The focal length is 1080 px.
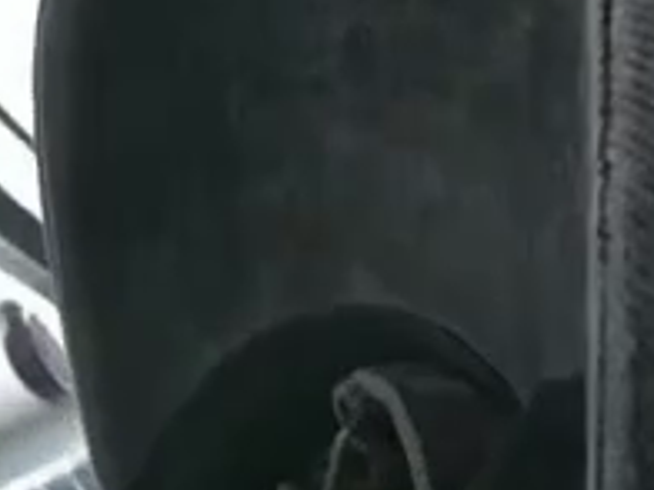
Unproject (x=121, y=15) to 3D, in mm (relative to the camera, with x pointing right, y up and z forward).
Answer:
(-28, 32, 156)

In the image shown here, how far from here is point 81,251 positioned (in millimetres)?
163

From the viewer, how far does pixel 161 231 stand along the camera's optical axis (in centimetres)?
16.1

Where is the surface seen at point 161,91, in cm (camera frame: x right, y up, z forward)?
(-2.3, 2.2, 15.8)

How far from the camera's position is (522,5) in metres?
0.12

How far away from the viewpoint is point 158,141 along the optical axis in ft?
0.52

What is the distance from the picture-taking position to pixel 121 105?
159 mm

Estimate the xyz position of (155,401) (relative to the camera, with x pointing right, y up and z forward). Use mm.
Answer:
(-24, -23, 162)

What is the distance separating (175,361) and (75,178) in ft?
0.10

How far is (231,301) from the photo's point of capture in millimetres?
160

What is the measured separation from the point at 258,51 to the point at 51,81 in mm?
29

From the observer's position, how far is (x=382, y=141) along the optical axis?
145mm

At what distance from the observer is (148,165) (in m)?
0.16

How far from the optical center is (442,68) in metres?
0.14
